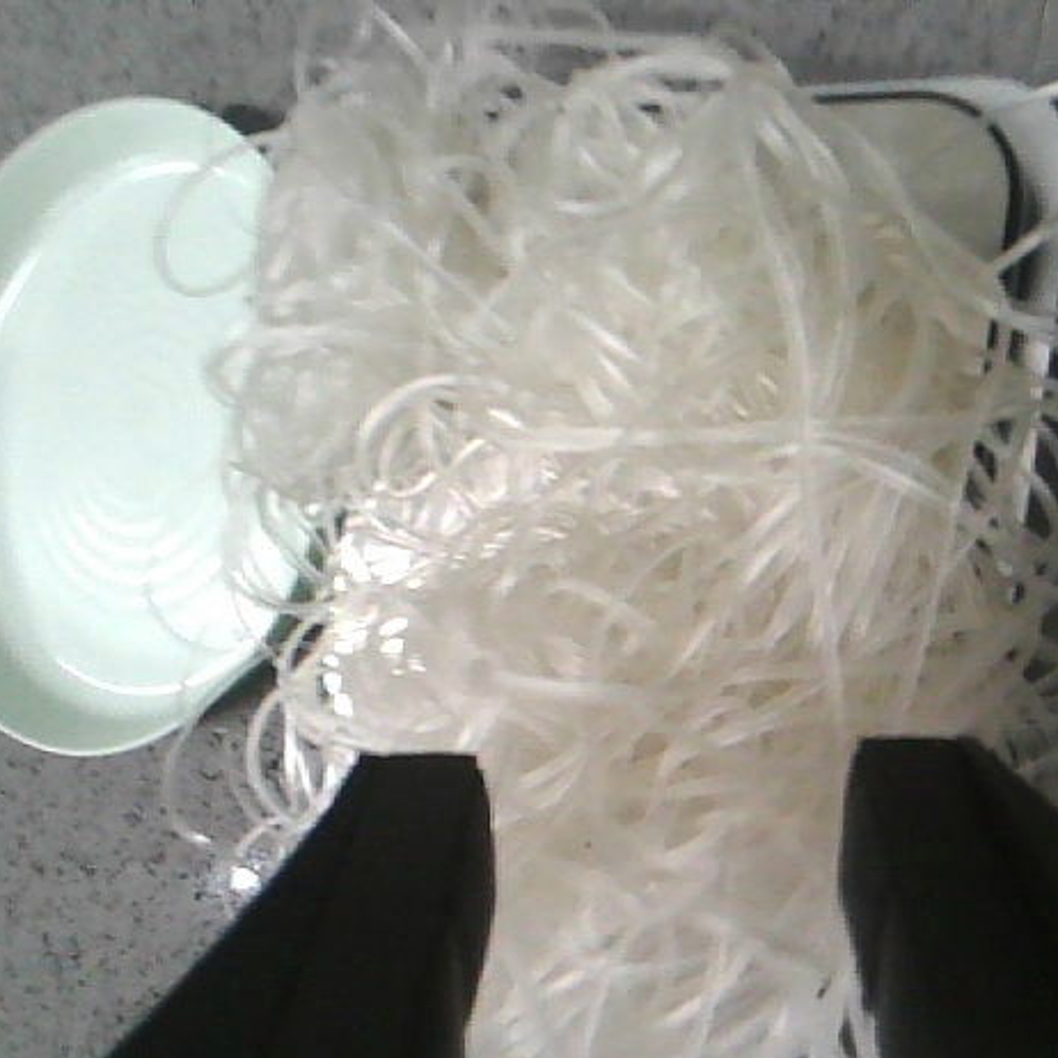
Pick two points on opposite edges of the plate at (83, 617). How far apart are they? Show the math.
Physical size: about 18.3 cm
Opposite edges: (87, 109), (94, 752)
Size in pixels = sqrt((94 - 87)^2 + (752 - 109)^2) = 643 px
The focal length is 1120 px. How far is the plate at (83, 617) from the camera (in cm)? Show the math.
Depth = focal length * physical size / size in pixels = 1120 * 18.3 / 643 = 31.9 cm
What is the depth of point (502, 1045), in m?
0.175
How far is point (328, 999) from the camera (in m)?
0.073
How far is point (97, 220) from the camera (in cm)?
34.5
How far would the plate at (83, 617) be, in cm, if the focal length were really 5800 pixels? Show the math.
Depth = focal length * physical size / size in pixels = 5800 * 18.3 / 643 = 165.1 cm
